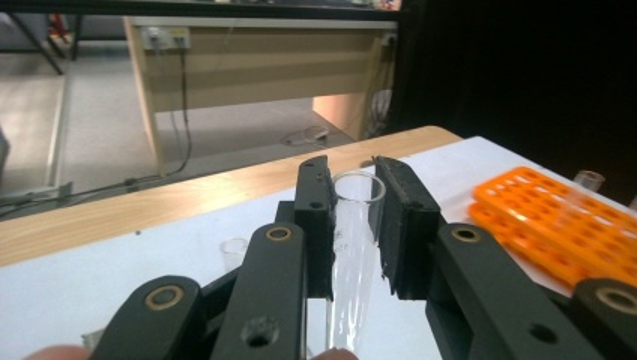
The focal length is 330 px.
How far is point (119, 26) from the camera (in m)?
3.20
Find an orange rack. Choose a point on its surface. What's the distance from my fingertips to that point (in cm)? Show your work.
Where the fingertips would meet: pixel (347, 185), depth ≈ 11.2 cm
Orange rack: pixel (571, 234), depth ≈ 32.3 cm
Forward = object depth - fingertip depth = 32.3 - 11.2 = 21.1 cm
Right of the fingertips ≈ 24.4 cm
Down from the fingertips ≈ 5.3 cm
Distance = √(forward² + right² + down²) = √(21.1² + 24.4² + 5.3²) = 32.7 cm
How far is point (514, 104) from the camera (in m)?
1.15
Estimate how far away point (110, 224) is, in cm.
37.0
